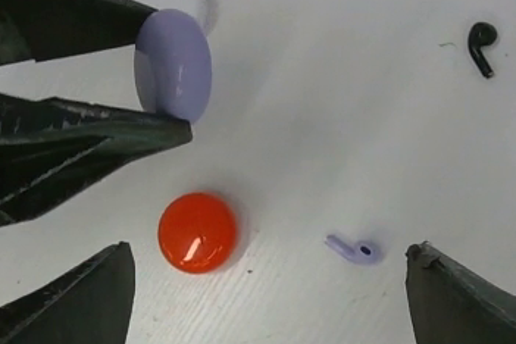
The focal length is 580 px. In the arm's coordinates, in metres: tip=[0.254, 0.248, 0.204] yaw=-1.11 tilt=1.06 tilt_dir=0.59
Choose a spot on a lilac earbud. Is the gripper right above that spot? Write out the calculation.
Lilac earbud: at (366, 255)
Where the gripper would land: (341, 271)
Error right in the picture ≈ 0.016 m
Error up in the picture ≈ 0.009 m
Picture right, in the arm's axes = (cos(yaw), sin(yaw)) = (cos(-1.11), sin(-1.11)) = (0.445, -0.896)
Picture up, in the arm's axes = (-sin(yaw), cos(yaw)) = (0.896, 0.445)
Move = error right × picture right + error up × picture up = 0.016 × (0.445, -0.896) + 0.009 × (0.896, 0.445) = (0.015, -0.010) m
Goal = tip + move = (0.254, 0.248) + (0.015, -0.010) = (0.269, 0.238) m
Distance to move = √(0.015² + (-0.010)²) = 0.018 m
Lined up (within 0.02 m)? 0.018 < 0.02, so yes
